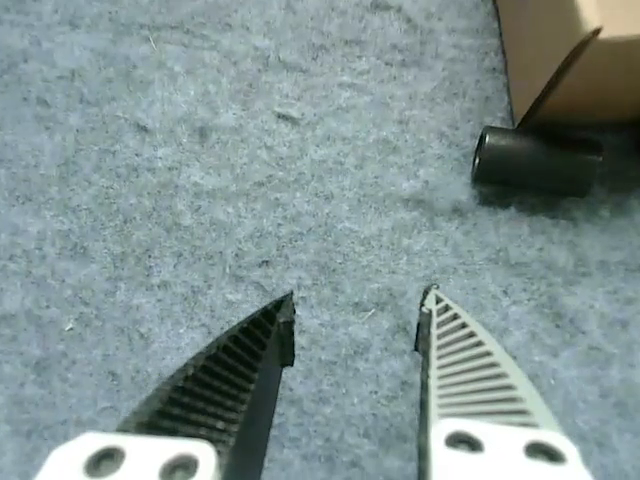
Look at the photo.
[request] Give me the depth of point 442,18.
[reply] 169 mm.
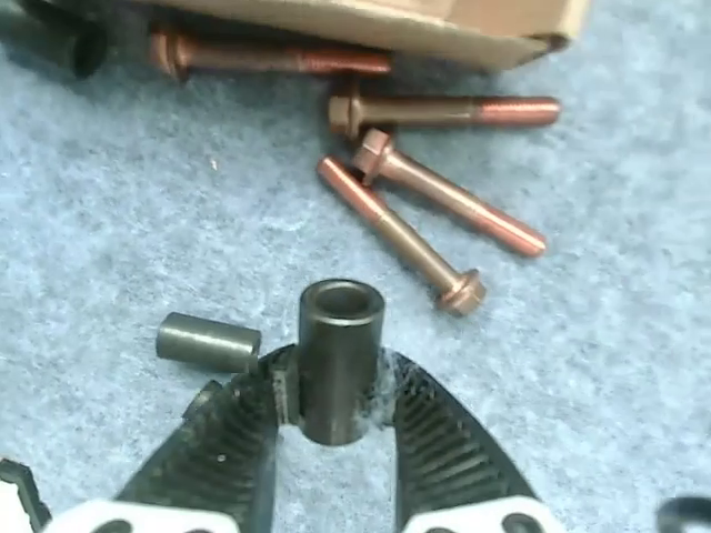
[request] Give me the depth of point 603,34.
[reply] 161 mm.
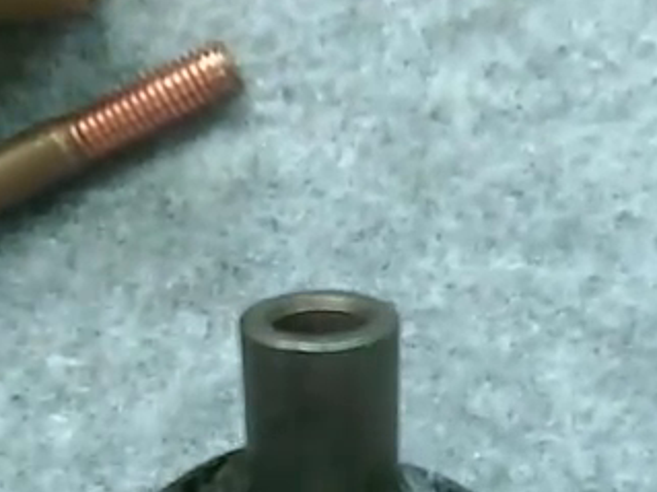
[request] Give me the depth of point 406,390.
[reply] 145 mm.
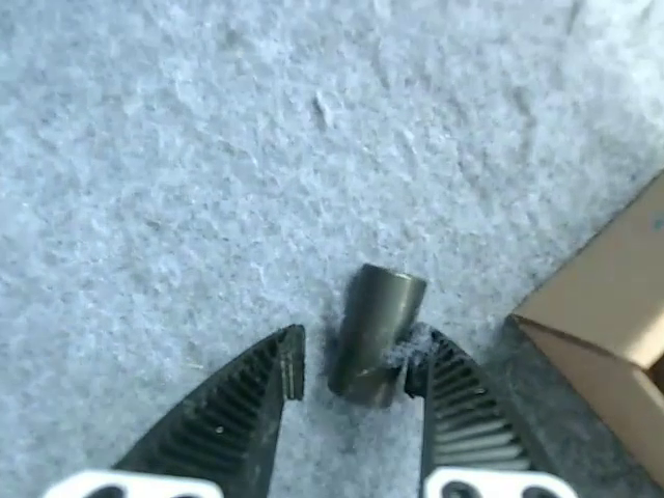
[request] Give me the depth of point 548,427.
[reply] 133 mm.
